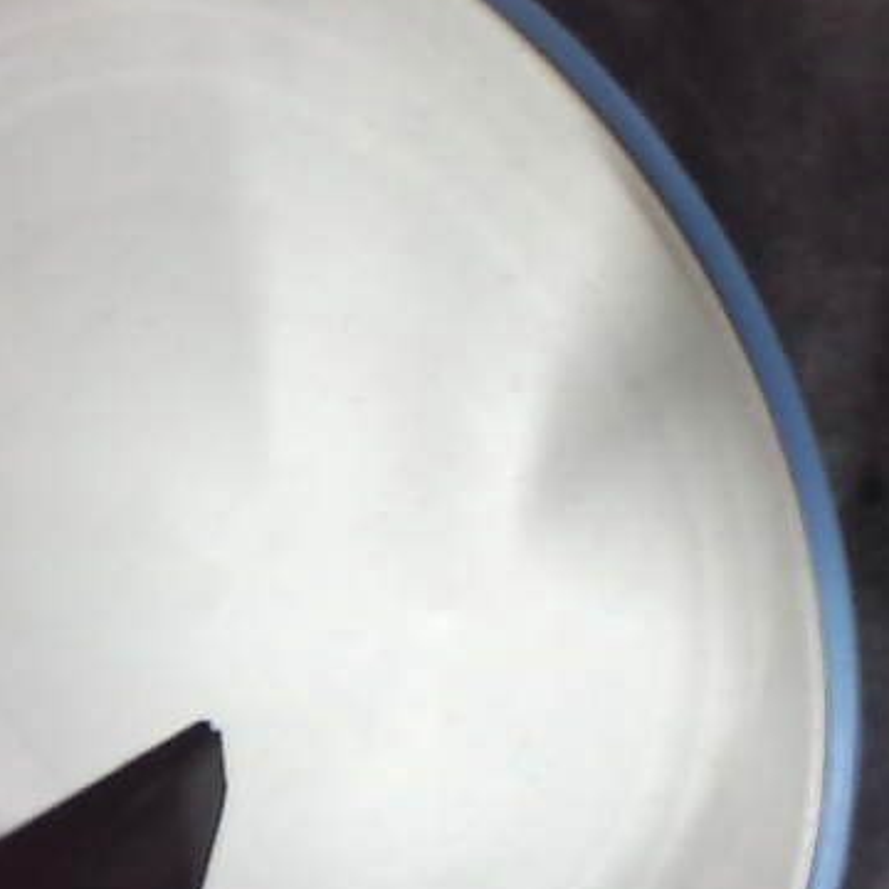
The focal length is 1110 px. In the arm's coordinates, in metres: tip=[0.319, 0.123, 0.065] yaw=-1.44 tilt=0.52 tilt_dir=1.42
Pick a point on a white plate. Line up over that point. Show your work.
White plate: pixel (253, 356)
Spot straight below the gripper: (677, 668)
Error right in the picture ≈ -0.068 m
Error up in the picture ≈ 0.037 m
Picture right, in the arm's axes = (cos(yaw), sin(yaw)) = (cos(-1.44), sin(-1.44)) = (0.130, -0.991)
Picture up, in the arm's axes = (-sin(yaw), cos(yaw)) = (0.991, 0.130)
Move = error right × picture right + error up × picture up = -0.068 × (0.130, -0.991) + 0.037 × (0.991, 0.130) = (0.028, 0.072) m
New position = tip + move = (0.319, 0.123) + (0.028, 0.072) = (0.347, 0.195) m
Distance to move = √(0.028² + 0.072²) = 0.077 m
Lined up already (within 0.02 m)? 0.077 ≥ 0.02, so no
